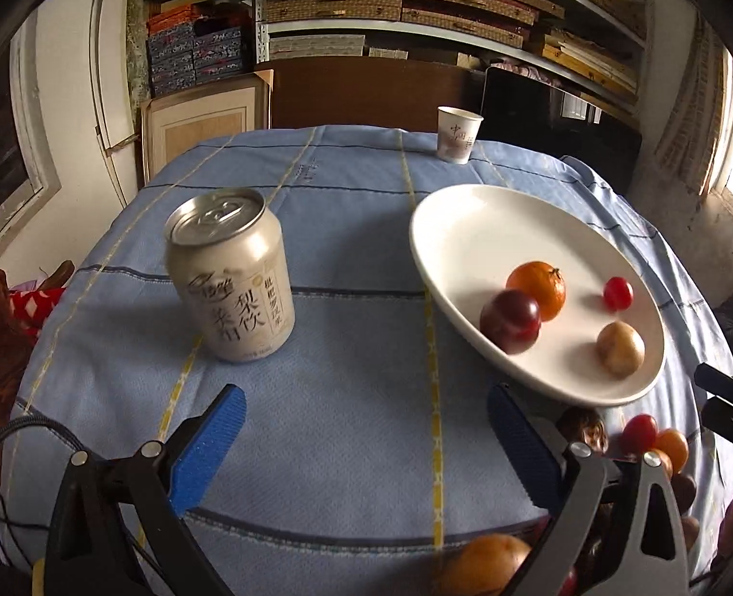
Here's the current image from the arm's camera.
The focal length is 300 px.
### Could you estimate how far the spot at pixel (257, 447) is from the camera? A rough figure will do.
14 centimetres

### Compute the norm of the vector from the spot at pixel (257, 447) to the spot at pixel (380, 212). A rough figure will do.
24 centimetres

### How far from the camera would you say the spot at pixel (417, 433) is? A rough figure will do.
15 centimetres

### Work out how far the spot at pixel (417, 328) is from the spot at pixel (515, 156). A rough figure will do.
49 centimetres

